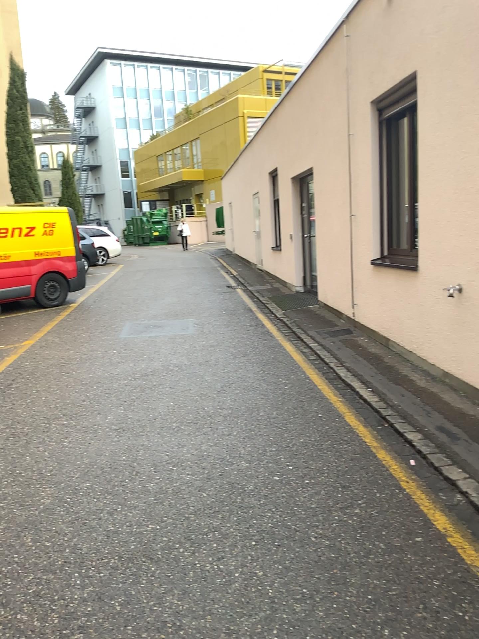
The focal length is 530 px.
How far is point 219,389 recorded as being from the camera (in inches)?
188

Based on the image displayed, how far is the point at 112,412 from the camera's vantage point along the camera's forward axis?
433cm

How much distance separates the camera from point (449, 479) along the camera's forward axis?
3.05m

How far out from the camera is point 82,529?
107 inches

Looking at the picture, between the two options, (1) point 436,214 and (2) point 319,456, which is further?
(1) point 436,214

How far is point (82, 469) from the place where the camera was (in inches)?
132

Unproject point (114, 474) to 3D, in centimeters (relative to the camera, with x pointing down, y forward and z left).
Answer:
(100, 329, 77)

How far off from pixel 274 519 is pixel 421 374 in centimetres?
260

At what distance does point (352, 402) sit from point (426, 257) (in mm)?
1466

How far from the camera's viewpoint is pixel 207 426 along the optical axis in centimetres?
398

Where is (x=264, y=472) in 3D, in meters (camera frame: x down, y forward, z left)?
(0.98, 3.26, -0.16)

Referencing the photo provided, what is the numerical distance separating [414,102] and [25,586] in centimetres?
469

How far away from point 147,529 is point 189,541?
0.83 feet

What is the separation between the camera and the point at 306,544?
99.6 inches

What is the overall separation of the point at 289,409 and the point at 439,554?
194 cm

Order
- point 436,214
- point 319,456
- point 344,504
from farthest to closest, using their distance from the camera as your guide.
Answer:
point 436,214, point 319,456, point 344,504

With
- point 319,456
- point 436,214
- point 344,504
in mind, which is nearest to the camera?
point 344,504

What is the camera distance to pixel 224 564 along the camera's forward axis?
2.41m

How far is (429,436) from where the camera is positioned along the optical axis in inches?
142

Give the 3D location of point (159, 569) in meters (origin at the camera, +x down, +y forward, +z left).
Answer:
(1.16, 2.39, 0.35)

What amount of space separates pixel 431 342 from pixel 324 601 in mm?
3074
